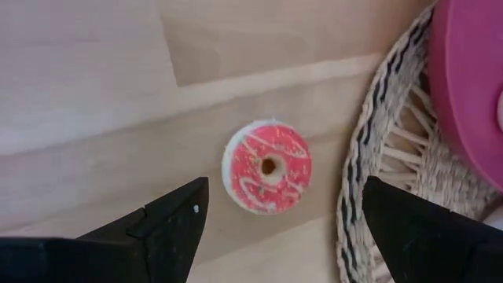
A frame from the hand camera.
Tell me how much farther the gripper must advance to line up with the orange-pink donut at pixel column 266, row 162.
The orange-pink donut at pixel column 266, row 162 lies ahead of the gripper tips, along the gripper axis, by 2.1 cm.
